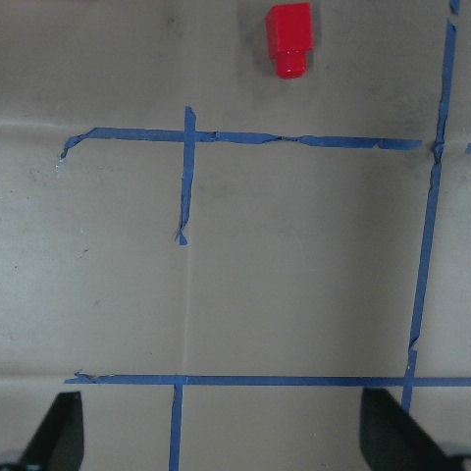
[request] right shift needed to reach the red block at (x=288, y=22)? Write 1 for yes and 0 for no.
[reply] 1
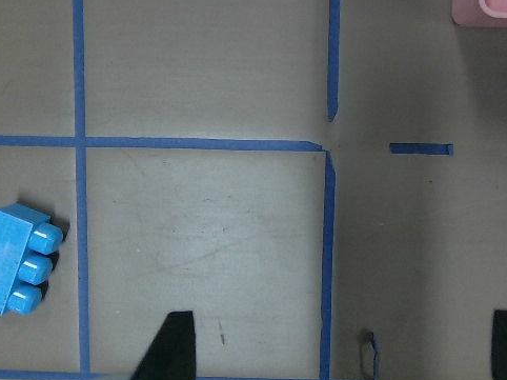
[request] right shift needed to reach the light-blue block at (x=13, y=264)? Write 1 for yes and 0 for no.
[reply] 0
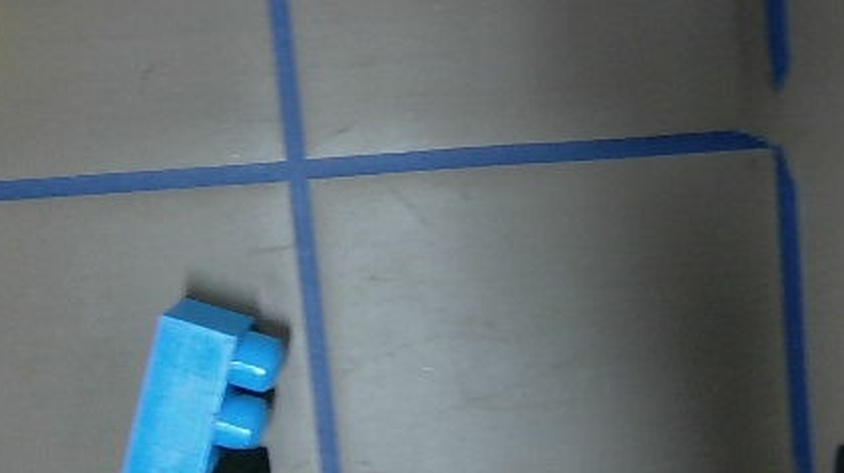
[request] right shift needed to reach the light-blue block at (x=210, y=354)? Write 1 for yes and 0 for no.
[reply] 0
